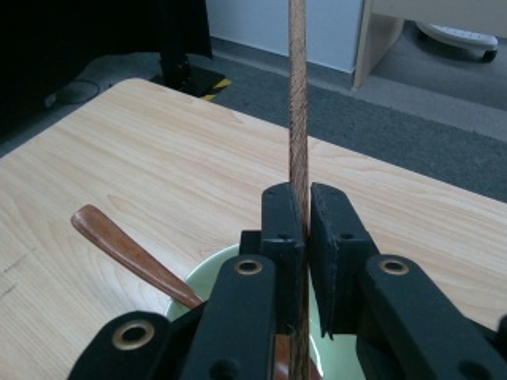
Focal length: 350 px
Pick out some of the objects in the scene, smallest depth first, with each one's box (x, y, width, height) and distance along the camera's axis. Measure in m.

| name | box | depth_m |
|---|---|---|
| wooden spoon | [71, 204, 251, 176] | 0.196 |
| light green bowl | [166, 245, 198, 135] | 0.219 |

